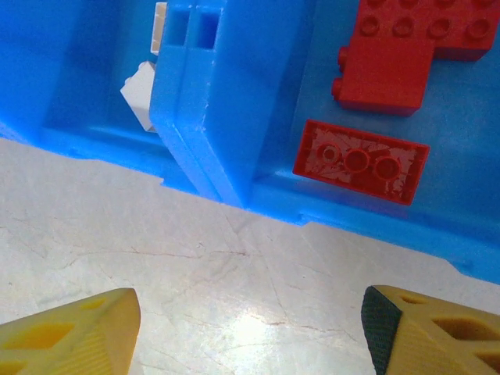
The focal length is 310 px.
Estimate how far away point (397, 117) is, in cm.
17.5
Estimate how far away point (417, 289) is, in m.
0.183
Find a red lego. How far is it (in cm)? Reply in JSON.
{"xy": [379, 166], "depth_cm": 16.2}
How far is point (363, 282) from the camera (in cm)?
19.3
